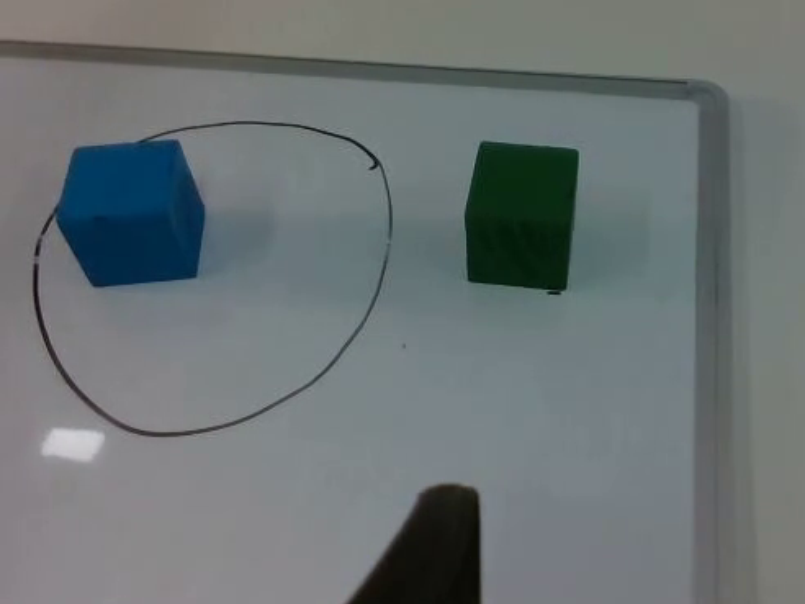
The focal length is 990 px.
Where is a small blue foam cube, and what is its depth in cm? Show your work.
Position in the image: (128, 216)
Edge pixels: (56, 219), (203, 208)
Size in pixels = sqrt((203 - 56)^2 + (219 - 208)^2) = 147 px
Actual size ≈ 7.2 cm
Depth = focal length * actual size / size in pixels = 990 * 7.2 / 147 = 48.5 cm
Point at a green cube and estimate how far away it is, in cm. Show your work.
Position in the image: (521, 192)
Edge pixels: (512, 286), (526, 146)
Size in pixels = sqrt((526 - 512)^2 + (286 - 146)^2) = 141 px
Actual size ≈ 6.8 cm
Depth = focal length * actual size / size in pixels = 990 * 6.8 / 141 = 47.7 cm
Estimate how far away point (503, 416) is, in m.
0.437
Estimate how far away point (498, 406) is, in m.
0.441
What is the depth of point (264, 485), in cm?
41.8
